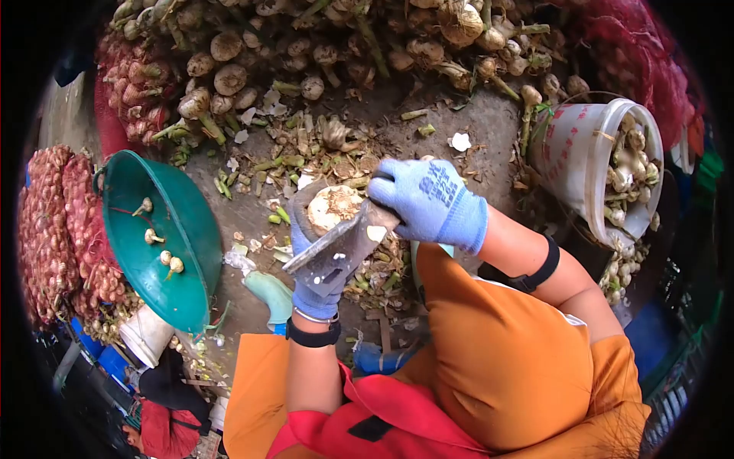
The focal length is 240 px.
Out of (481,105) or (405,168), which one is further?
(481,105)

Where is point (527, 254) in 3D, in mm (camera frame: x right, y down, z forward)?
(178, 27, 228)

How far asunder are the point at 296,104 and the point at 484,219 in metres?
0.407

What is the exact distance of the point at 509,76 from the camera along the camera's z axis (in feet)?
1.134

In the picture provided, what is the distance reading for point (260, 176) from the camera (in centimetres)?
45.8

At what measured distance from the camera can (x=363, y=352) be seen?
474 mm

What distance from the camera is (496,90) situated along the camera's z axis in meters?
0.366

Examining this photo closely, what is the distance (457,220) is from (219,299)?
29.81 inches

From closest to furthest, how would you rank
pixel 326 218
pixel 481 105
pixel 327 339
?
1. pixel 326 218
2. pixel 327 339
3. pixel 481 105

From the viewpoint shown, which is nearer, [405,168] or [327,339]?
[405,168]

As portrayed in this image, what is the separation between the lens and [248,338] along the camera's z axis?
1.513ft

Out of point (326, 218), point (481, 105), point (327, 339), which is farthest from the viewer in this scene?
point (481, 105)

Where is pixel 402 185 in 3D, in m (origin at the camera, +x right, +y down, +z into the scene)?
(0.028, -0.046, 0.225)

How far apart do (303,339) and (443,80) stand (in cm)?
48.7

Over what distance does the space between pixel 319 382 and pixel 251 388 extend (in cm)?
25.1

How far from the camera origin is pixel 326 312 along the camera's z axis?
259 mm

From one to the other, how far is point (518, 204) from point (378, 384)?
46.6 cm

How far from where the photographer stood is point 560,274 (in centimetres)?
21.7

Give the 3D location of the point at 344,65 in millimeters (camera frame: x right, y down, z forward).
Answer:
(-55, -307, 350)

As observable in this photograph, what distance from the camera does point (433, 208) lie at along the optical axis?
22.5 centimetres

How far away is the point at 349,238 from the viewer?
22.0 cm

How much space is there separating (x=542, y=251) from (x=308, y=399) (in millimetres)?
354
